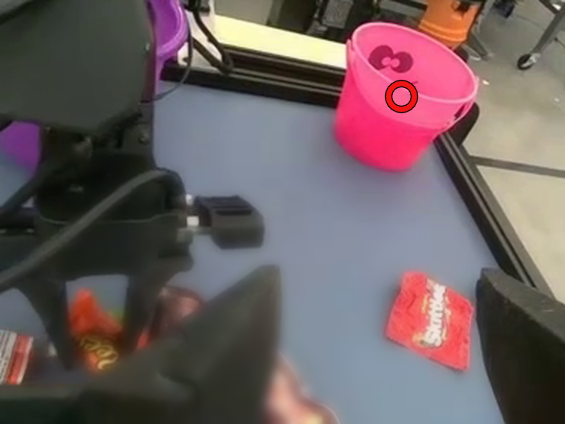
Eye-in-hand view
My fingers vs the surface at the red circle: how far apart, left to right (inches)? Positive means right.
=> +2.1
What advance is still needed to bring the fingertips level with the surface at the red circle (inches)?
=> 15.3
